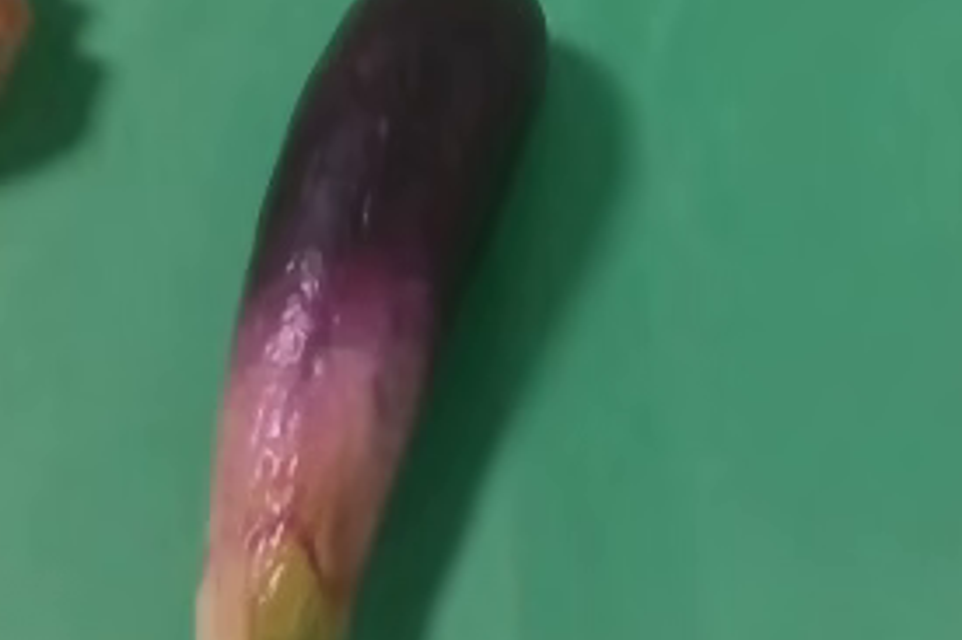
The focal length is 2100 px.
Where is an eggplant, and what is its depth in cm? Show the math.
Position in the image: (418, 106)
Edge pixels: (233, 350), (413, 415)
Size in the image = √((413 − 233)² + (415 − 350)²) = 191 px
Real size ≈ 3.4 cm
Depth = focal length × real size / size in the image = 2100 × 3.4 / 191 = 37.4 cm
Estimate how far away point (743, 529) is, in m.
0.38
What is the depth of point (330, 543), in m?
0.35
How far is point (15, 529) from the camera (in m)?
0.38
